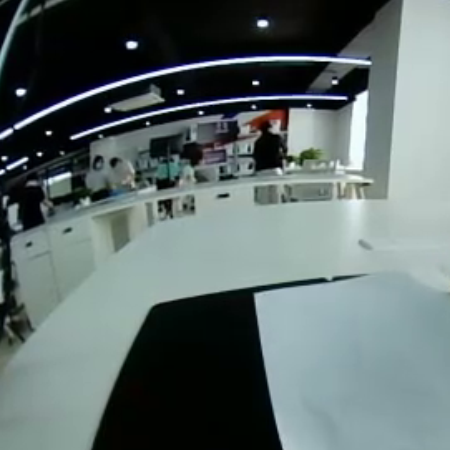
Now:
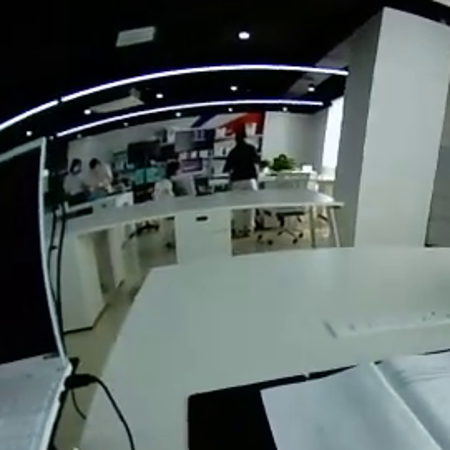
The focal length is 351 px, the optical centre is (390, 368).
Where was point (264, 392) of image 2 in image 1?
[261, 295]
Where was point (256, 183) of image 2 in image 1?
[281, 171]
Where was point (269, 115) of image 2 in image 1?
[294, 112]
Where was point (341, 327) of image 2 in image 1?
[378, 243]
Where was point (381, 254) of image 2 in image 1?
[419, 204]
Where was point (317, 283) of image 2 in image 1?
[347, 217]
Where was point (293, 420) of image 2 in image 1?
[299, 323]
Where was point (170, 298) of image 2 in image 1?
[170, 237]
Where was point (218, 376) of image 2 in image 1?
[202, 286]
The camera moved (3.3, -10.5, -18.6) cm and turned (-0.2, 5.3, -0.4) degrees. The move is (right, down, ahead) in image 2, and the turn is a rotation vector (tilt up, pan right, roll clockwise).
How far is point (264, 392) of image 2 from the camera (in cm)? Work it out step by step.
Same point in image 1: (261, 295)
Lens distortion: too large to triangulate
Estimated depth ≈ 48.4 cm
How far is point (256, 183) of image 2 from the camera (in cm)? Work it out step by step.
Same point in image 1: (281, 171)
Lens distortion: too large to triangulate
Estimated depth ≈ 382.3 cm
